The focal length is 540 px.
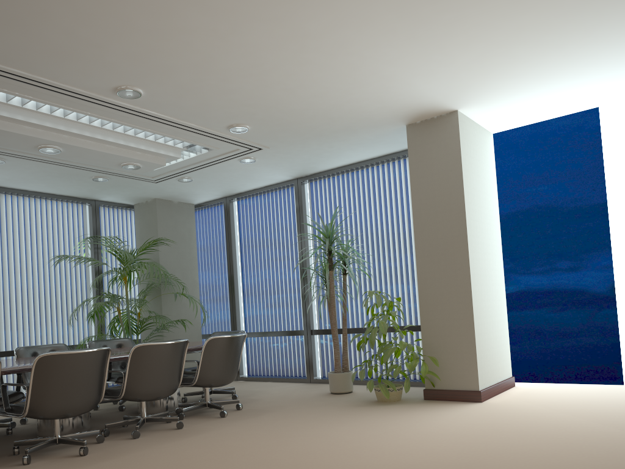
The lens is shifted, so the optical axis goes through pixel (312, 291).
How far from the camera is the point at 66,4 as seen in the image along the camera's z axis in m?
3.36

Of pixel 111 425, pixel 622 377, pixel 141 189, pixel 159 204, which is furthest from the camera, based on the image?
pixel 622 377

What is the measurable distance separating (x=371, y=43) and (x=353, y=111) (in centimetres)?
137

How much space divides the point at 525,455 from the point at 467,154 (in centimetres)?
339

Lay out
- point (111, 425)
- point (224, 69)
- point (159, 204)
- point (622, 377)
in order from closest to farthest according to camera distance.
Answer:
point (224, 69)
point (111, 425)
point (159, 204)
point (622, 377)

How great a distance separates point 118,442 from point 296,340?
3846 mm

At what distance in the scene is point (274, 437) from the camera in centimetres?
453

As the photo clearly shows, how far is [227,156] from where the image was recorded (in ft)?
21.9

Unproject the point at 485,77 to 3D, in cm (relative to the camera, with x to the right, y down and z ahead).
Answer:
(156, -193, 485)

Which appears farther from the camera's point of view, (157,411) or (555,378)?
(555,378)

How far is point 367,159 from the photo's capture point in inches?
285

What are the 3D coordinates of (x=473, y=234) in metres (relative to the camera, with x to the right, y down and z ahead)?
(1.72, -0.61, 5.73)

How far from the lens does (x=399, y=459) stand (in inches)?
143

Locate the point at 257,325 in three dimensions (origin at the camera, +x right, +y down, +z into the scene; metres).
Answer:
(-0.90, 0.54, 8.74)

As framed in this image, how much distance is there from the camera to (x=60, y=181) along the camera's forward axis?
7365 mm

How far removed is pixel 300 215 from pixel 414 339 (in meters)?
2.50

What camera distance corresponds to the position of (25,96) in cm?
460

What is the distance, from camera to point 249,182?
318 inches

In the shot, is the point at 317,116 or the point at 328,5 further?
the point at 317,116

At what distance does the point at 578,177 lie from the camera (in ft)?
96.3

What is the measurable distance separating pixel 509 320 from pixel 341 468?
28874 mm

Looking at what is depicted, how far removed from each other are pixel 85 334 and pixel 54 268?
1.10 metres

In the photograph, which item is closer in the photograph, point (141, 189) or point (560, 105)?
point (560, 105)
